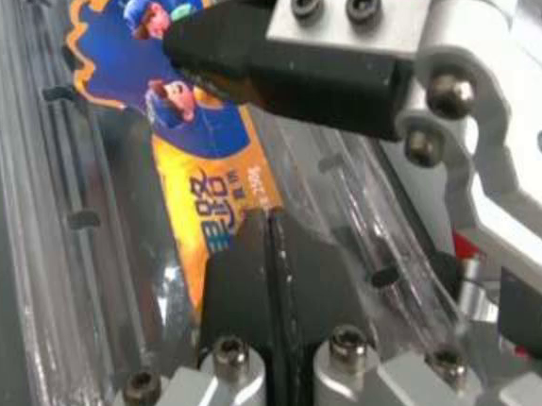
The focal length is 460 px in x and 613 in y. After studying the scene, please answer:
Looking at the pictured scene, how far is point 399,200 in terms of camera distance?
0.253m

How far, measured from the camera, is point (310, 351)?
0.331ft

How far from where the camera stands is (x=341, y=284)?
118 mm

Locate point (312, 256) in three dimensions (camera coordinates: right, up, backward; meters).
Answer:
(0.011, -0.011, -0.127)

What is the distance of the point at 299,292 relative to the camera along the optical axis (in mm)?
114

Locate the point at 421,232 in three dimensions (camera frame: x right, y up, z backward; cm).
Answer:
(7.9, -1.2, -25.0)

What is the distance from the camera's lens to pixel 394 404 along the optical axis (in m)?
0.080

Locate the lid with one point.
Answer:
(59, 95)

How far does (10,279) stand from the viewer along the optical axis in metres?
0.122

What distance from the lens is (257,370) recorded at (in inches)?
3.69

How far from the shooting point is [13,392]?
0.108m

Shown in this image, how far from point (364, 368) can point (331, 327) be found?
0.042 feet

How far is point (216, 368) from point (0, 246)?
73 mm

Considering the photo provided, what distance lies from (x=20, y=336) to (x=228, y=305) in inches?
2.26

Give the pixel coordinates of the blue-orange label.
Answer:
(192,133)
